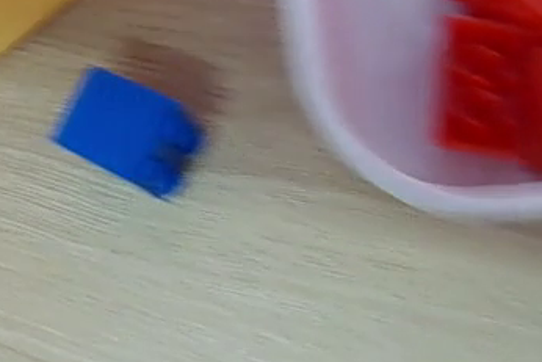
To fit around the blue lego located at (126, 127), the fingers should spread 0.031 meters.
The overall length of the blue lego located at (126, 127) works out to 0.049 meters.
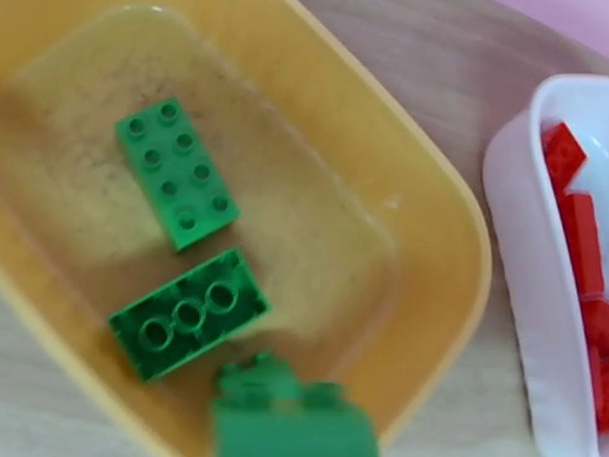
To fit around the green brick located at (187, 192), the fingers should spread 0.032 meters.
